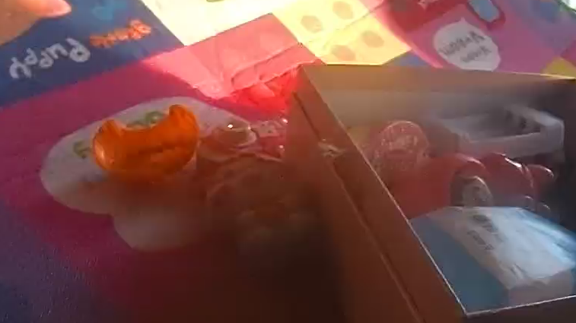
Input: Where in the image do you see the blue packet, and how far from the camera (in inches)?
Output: (517,254), 7.9 in
